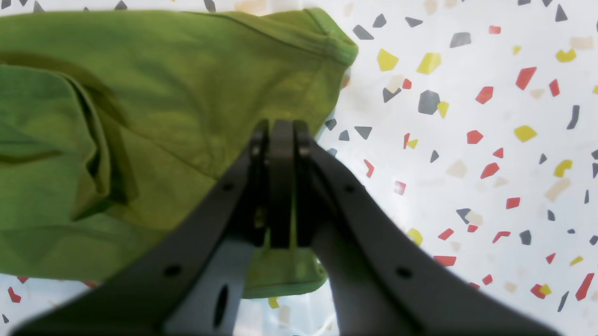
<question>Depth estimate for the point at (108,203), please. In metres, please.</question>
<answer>0.158</answer>
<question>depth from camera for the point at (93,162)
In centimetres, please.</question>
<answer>15.2</answer>
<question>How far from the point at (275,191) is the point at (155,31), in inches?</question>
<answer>4.6</answer>
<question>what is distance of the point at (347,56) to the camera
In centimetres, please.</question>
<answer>15.1</answer>
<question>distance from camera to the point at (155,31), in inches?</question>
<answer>5.8</answer>
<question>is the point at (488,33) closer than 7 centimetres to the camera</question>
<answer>no</answer>
